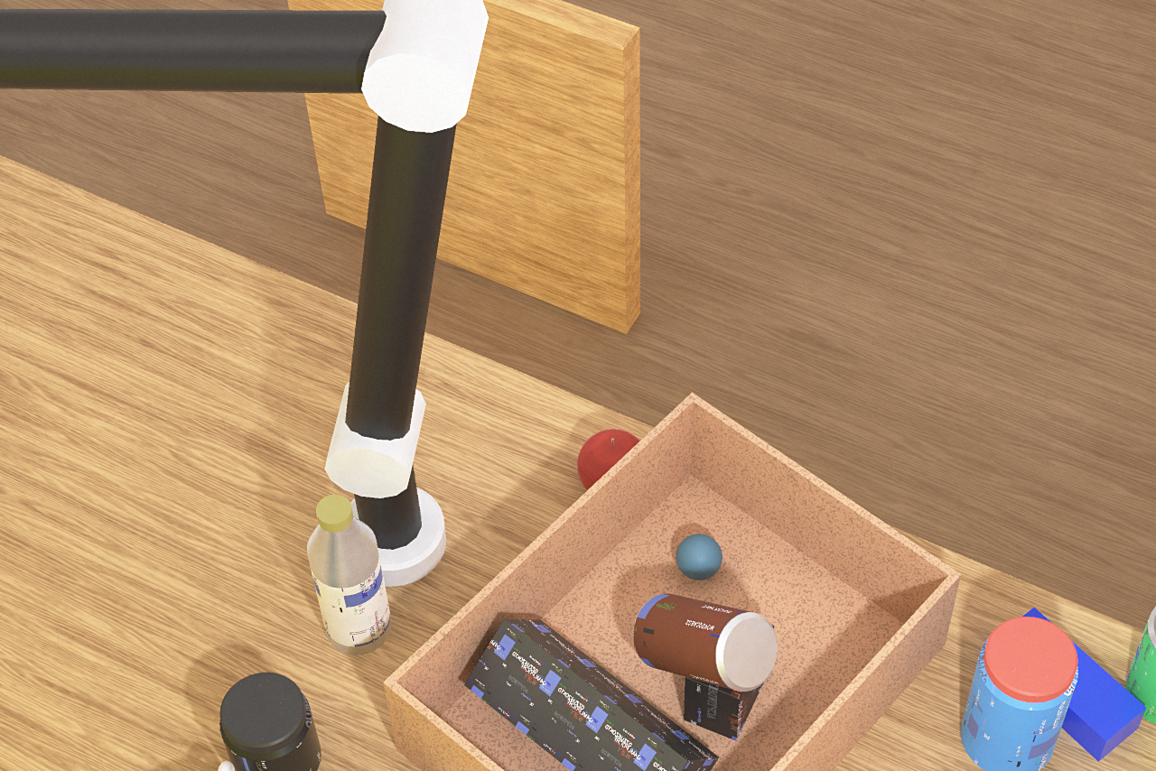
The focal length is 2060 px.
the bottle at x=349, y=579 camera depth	1.76 m
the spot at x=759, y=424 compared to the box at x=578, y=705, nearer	the box at x=578, y=705
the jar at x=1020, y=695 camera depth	1.66 m
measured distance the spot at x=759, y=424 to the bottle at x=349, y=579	1.44 m
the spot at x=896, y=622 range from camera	1.87 m
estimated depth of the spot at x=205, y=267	2.15 m
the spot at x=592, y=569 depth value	1.91 m
